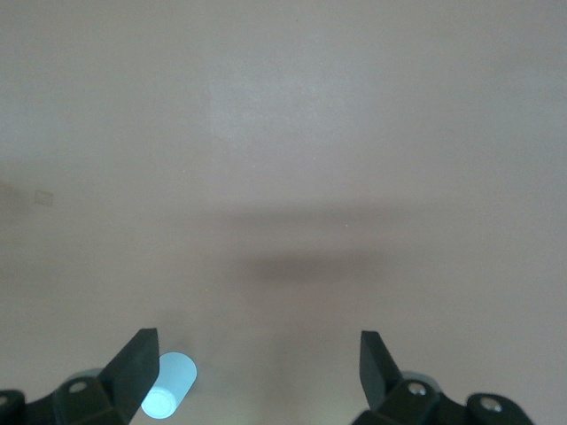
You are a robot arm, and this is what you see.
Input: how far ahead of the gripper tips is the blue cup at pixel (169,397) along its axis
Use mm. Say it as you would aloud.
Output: Three hundred eleven millimetres.
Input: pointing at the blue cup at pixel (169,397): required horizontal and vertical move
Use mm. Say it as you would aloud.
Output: Left: one hundred fifty-seven millimetres, down: two hundred forty-seven millimetres.
